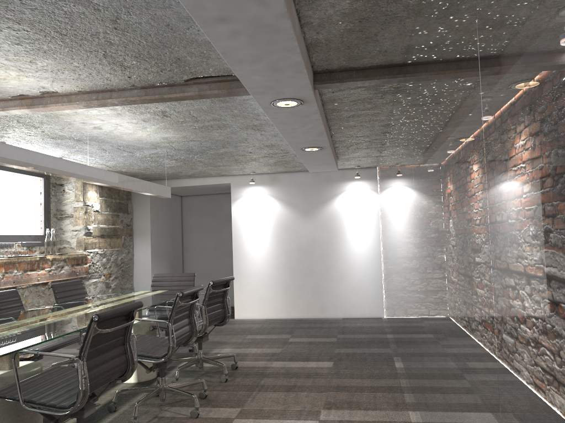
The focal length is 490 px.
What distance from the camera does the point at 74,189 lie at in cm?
627

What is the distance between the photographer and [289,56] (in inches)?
91.0

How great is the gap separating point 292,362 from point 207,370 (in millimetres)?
790

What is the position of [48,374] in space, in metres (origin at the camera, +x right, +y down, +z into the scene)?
(-1.26, 0.88, 2.64)

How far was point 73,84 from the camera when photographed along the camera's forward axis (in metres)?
3.01

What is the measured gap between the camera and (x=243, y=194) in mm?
7335

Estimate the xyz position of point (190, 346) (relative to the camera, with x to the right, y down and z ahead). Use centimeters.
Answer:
(-91, 133, 484)

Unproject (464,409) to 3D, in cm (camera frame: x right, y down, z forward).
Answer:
(57, 62, 152)

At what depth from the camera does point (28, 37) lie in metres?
2.32

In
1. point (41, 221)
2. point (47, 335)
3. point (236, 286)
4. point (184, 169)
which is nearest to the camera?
point (47, 335)

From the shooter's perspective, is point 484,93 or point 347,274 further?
point 347,274

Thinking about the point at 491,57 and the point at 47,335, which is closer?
the point at 491,57

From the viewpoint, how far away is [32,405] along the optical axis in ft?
7.45

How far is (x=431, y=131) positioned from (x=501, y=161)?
96cm

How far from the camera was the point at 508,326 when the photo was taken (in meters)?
1.03

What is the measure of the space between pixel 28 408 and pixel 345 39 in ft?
7.62

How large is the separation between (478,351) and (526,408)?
382mm

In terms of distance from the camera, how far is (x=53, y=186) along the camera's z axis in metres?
6.25

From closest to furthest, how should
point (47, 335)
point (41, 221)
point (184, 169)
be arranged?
point (47, 335) < point (41, 221) < point (184, 169)

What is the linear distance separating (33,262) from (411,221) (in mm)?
4171

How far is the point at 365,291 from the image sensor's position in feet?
22.9

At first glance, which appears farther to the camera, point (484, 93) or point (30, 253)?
point (30, 253)

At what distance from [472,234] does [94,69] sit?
231 cm
